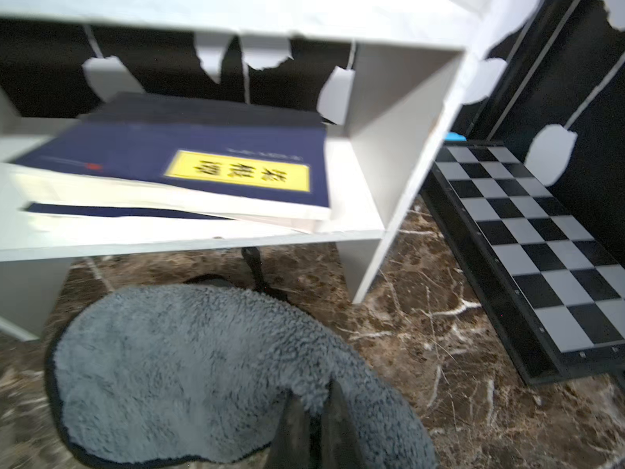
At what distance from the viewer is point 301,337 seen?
0.09 m

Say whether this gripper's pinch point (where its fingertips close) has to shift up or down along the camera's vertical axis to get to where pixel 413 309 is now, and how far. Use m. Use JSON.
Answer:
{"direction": "down", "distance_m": 0.029}

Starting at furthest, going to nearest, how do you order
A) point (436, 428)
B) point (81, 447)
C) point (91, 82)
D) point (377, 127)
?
point (91, 82) > point (436, 428) > point (377, 127) > point (81, 447)

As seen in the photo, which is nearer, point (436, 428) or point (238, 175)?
point (238, 175)

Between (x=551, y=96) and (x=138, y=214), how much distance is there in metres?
0.59

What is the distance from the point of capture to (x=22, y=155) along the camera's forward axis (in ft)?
0.51

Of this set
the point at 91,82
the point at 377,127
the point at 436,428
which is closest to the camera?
the point at 377,127

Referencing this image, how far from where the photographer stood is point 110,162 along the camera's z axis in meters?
0.17

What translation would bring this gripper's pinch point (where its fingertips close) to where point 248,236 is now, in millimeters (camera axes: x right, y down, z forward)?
(-46, -51, 93)

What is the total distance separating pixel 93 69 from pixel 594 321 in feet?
2.28

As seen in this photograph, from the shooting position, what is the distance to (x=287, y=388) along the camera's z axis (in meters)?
0.08

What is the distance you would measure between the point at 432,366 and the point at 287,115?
271 millimetres

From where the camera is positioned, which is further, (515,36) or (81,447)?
(515,36)

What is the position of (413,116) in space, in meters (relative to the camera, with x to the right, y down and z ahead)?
(0.062, -0.068, 0.163)

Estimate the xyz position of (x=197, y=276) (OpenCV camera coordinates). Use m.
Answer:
(-0.131, 0.045, 0.298)

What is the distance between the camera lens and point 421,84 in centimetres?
15.4

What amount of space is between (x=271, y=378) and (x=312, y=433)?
2.1 cm

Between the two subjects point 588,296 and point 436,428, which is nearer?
point 436,428

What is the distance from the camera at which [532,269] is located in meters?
0.31

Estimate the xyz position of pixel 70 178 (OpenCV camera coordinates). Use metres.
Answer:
(-0.139, -0.030, 0.152)

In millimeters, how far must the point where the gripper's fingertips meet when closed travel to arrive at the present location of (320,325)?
21

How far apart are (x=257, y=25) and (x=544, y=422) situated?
37.1cm

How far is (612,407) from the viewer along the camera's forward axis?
262 millimetres

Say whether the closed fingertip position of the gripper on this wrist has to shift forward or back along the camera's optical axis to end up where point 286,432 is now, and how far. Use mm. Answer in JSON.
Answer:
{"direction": "back", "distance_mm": 28}

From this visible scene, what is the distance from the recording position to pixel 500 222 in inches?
13.92

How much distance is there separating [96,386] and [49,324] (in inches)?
7.74

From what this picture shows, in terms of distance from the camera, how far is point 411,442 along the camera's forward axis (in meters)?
0.08
